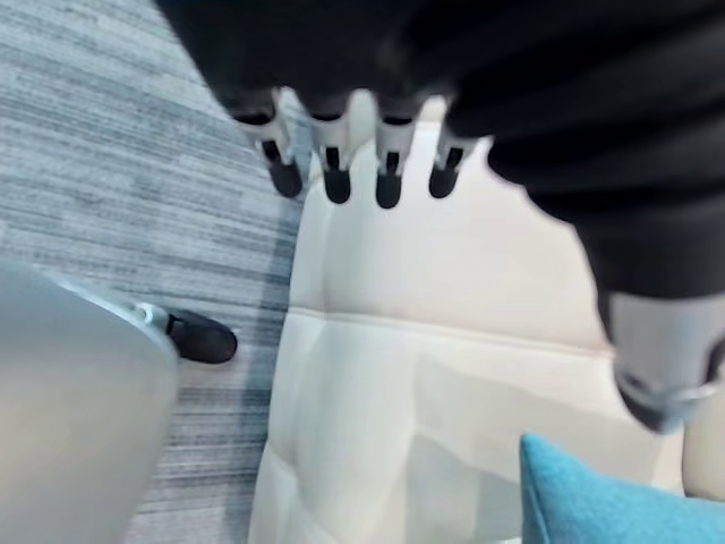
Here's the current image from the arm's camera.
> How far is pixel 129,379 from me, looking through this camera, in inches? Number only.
6.0
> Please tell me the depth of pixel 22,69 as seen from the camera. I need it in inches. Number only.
18.8
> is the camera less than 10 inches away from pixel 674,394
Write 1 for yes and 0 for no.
1
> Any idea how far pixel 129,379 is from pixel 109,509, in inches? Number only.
2.3
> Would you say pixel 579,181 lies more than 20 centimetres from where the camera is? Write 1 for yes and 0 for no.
0
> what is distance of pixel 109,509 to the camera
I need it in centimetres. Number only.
15.0
